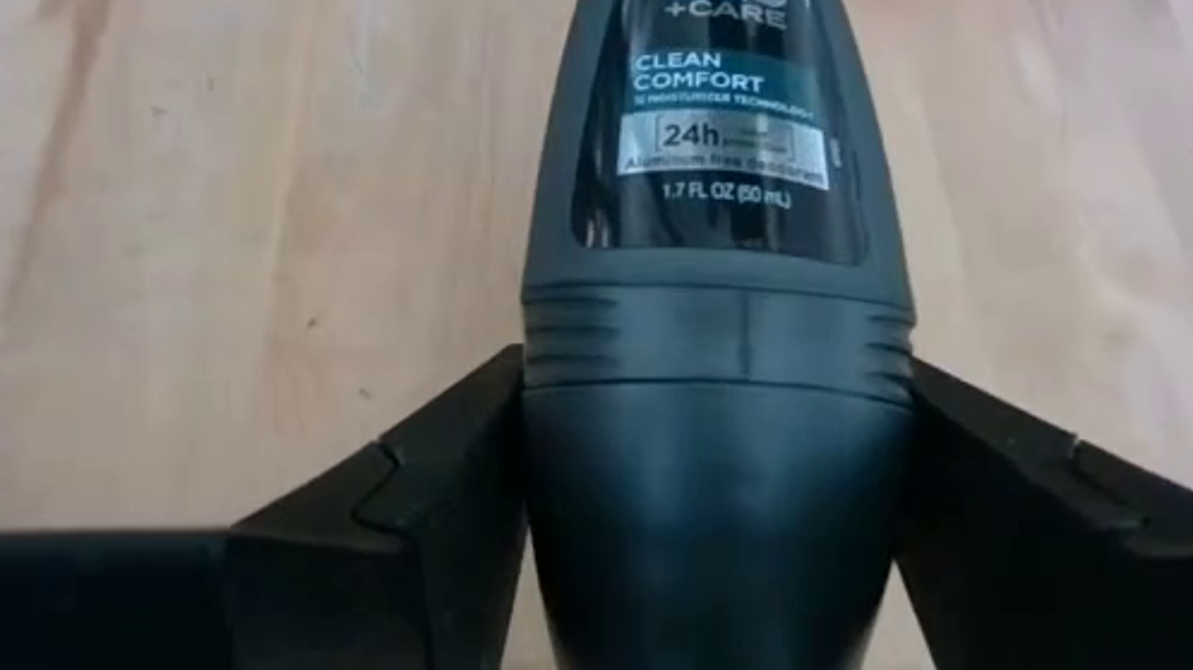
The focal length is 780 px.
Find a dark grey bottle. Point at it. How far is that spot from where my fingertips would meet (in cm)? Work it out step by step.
Where the fingertips would meet: at (695, 377), depth ≈ 10.9 cm
Dark grey bottle: at (718, 301), depth ≈ 7.6 cm
Ahead = object depth - fingertip depth = 7.6 - 10.9 = -3.3 cm
Right of the fingertips ≈ -0.1 cm
Down from the fingertips ≈ -1.3 cm
Straight-line distance = √(ahead² + right² + down²) = √((-3.3)² + (-0.1)² + (-1.3)²) = 3.5 cm
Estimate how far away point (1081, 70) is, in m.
0.29
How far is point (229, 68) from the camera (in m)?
0.19
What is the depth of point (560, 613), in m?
0.08
